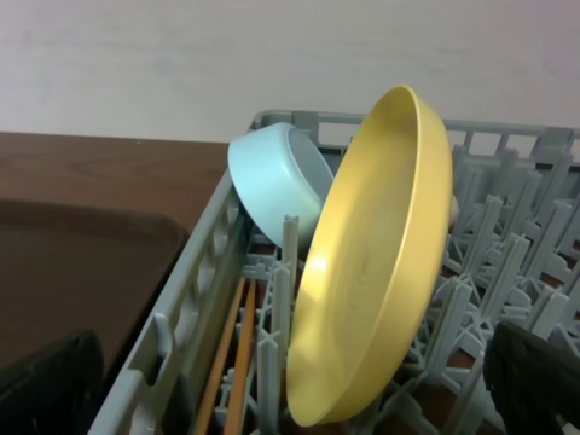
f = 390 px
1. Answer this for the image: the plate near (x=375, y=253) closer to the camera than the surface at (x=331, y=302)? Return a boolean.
true
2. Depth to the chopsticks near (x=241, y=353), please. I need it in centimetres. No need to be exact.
From the lens, the chopsticks near (x=241, y=353) is about 26 cm away.
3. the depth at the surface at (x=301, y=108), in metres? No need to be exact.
Along the camera's viewing axis, the surface at (x=301, y=108) is 0.58 m out.
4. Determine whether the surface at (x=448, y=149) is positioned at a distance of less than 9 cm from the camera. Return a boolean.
false
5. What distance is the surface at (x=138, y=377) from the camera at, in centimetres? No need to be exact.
The surface at (x=138, y=377) sits 16 cm from the camera.
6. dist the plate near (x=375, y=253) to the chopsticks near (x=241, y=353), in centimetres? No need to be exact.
The real-world distance between the plate near (x=375, y=253) and the chopsticks near (x=241, y=353) is approximately 11 cm.
